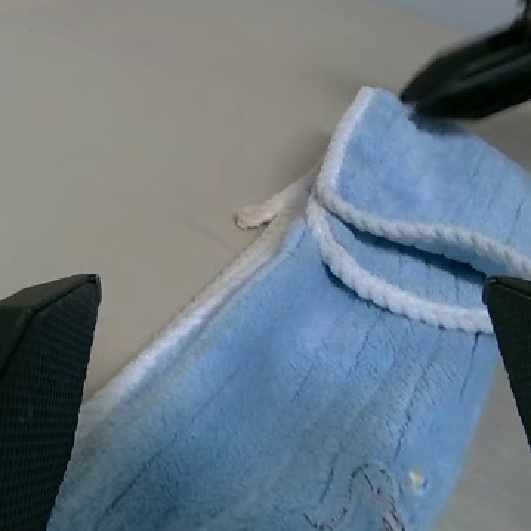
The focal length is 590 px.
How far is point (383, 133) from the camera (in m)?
0.272
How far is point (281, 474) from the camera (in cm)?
15.1
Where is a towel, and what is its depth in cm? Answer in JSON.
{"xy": [275, 453], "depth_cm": 15.6}
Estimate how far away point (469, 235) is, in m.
0.224
